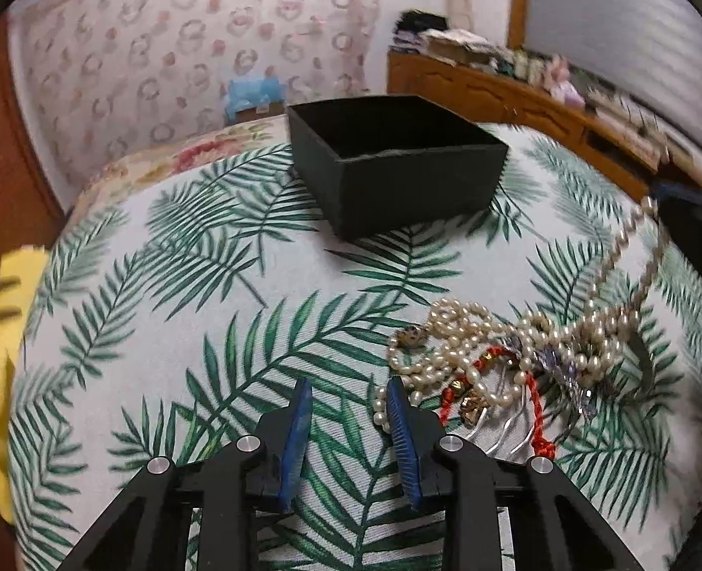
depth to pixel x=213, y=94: 151.0 cm.
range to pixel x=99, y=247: 19.9 cm.
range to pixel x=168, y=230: 20.5 cm.
